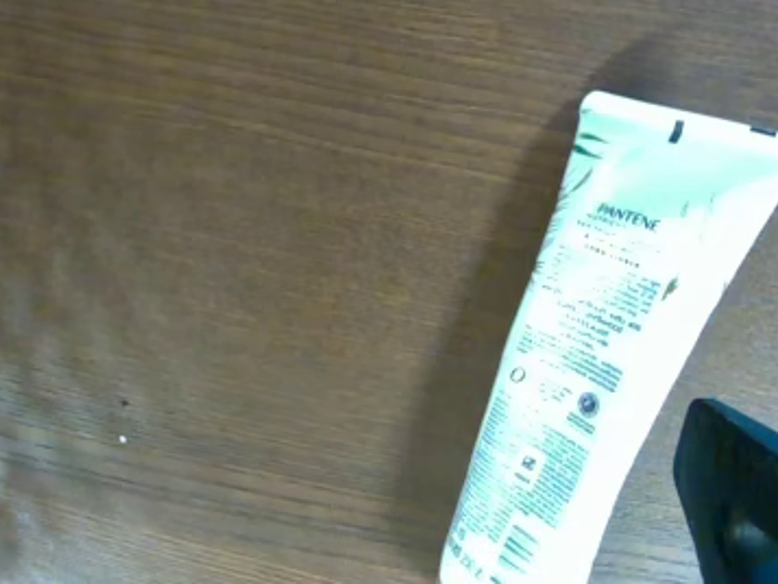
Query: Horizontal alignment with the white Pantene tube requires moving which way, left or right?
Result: Right.
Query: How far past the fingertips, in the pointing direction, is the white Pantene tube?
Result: 13.9 cm.
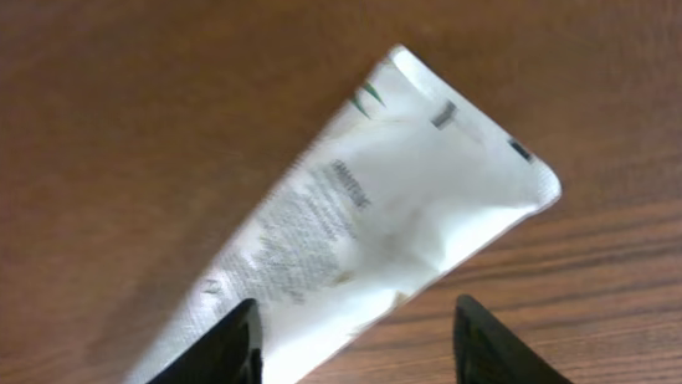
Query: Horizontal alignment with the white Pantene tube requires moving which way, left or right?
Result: Right.
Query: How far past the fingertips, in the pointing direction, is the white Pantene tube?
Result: 5.8 cm.
